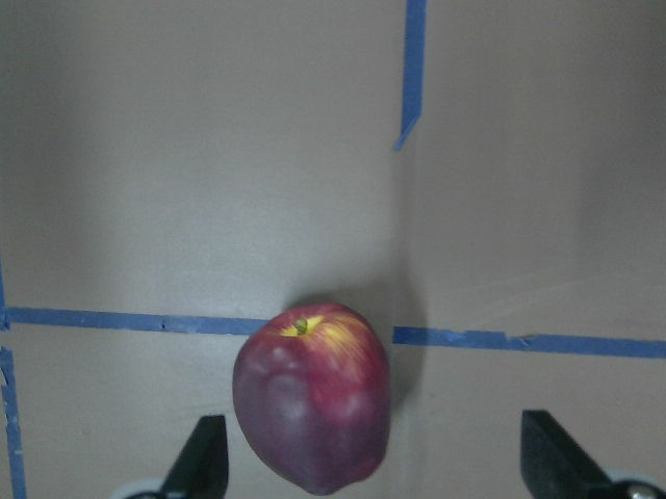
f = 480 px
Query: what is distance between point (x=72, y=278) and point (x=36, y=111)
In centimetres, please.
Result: approximately 9.5 centimetres
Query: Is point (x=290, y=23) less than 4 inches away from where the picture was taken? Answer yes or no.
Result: no
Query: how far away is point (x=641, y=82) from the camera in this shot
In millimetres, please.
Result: approximately 230 millimetres
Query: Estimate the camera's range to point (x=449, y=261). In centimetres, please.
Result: approximately 25.4 centimetres
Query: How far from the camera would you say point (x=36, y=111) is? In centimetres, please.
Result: approximately 26.8 centimetres
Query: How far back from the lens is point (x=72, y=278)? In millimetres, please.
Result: approximately 281 millimetres
